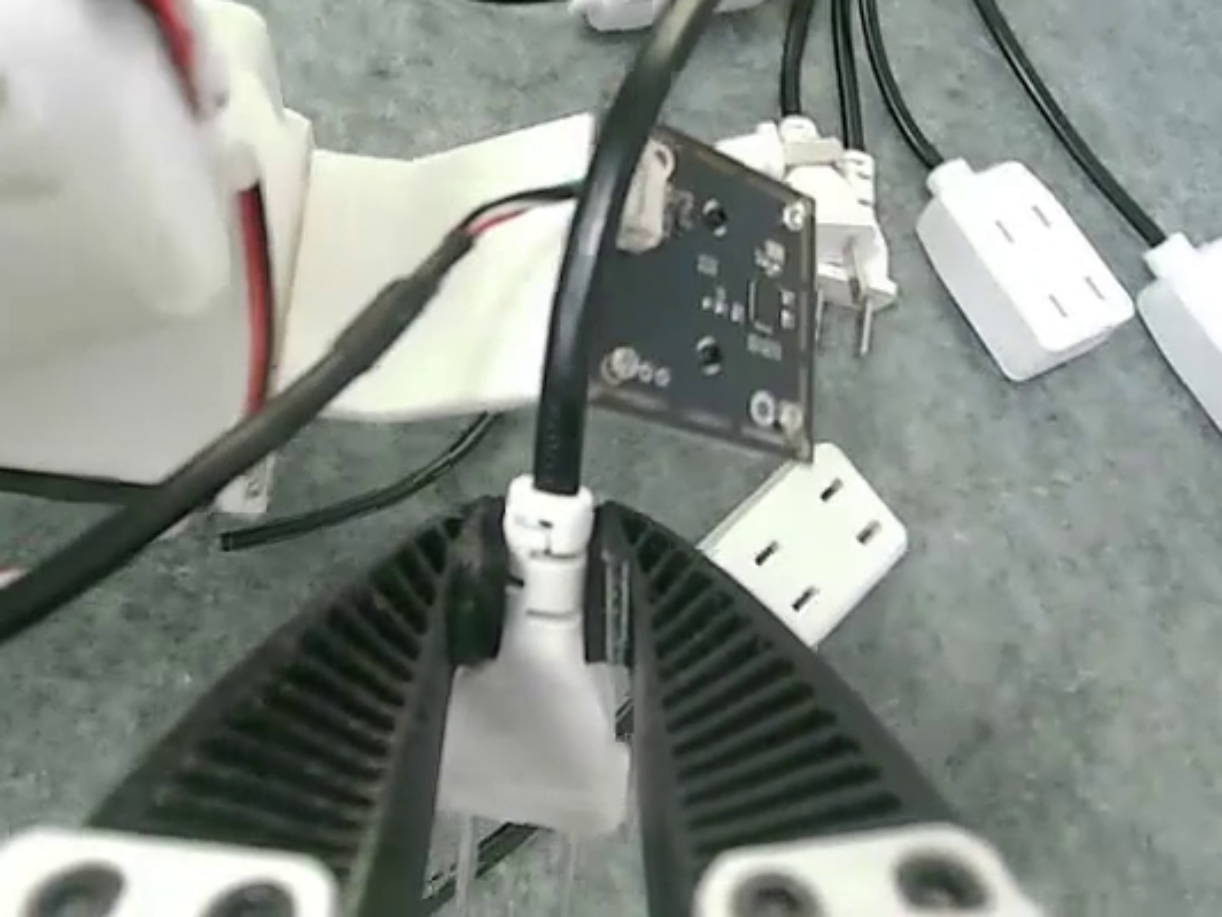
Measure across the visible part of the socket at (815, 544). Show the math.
Real size ≈ 3.4 cm
Edge pixels: (758, 487), (865, 594)
Size in pixels = √((865 - 758)² + (594 - 487)²) = 151 px
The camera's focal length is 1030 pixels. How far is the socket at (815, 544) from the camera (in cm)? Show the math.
Depth = focal length × real size / size in pixels = 1030 × 3.4 / 151 = 23.2 cm
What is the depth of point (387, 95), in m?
0.246
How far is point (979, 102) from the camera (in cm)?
28.4
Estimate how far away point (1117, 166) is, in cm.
29.0
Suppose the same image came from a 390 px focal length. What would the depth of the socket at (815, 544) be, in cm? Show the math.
Depth = focal length × real size / size in pixels = 390 × 3.4 / 151 = 8.8 cm
